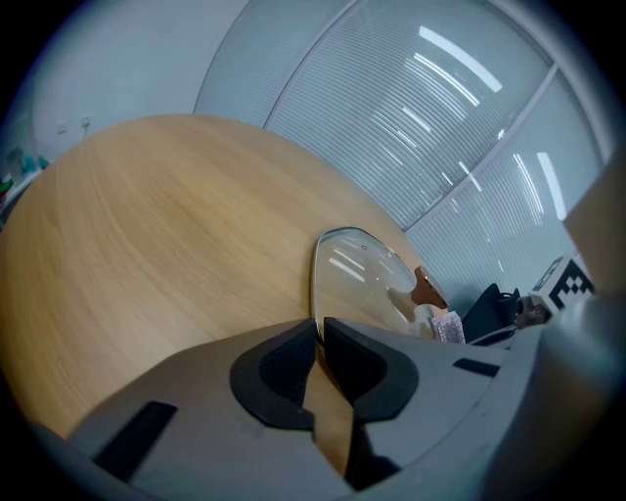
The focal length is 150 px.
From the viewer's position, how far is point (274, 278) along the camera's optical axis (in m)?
0.125

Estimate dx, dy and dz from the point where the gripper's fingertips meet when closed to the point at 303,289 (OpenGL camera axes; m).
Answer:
(-0.018, 0.016, -0.027)

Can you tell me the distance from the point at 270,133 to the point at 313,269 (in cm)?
58.3

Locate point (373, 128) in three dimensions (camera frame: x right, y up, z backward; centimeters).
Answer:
(27.4, 56.8, -54.9)

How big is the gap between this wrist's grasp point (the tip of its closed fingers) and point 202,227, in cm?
12.9

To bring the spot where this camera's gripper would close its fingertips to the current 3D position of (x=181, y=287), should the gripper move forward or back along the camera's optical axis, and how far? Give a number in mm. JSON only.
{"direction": "back", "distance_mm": 33}

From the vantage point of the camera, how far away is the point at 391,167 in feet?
1.968

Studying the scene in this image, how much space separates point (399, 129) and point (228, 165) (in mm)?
736

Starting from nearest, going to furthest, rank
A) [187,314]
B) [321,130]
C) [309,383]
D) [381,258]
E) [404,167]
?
[187,314] → [309,383] → [381,258] → [404,167] → [321,130]

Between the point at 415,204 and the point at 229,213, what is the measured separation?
2.551ft

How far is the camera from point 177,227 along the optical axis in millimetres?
97

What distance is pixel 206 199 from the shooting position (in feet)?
0.430

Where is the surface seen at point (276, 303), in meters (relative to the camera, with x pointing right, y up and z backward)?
(-0.030, -0.043, -0.111)

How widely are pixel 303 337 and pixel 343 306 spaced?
0.071m

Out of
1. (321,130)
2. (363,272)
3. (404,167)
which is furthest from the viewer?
(321,130)

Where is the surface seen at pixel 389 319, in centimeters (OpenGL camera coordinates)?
(9.9, -9.2, -17.2)

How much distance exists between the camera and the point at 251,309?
98 millimetres

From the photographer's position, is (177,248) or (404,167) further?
(404,167)

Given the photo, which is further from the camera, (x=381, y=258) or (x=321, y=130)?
(x=321, y=130)

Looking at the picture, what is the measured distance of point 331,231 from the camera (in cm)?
21.6

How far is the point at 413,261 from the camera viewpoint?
17.58 inches

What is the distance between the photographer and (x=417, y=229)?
0.666m

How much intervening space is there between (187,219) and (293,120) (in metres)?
0.893

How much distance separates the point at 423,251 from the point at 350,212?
2.020 feet

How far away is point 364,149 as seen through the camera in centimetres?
61.1

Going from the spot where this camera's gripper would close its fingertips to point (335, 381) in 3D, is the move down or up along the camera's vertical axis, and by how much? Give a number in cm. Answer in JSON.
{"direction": "down", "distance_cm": 5.6}

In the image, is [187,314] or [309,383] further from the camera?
[309,383]
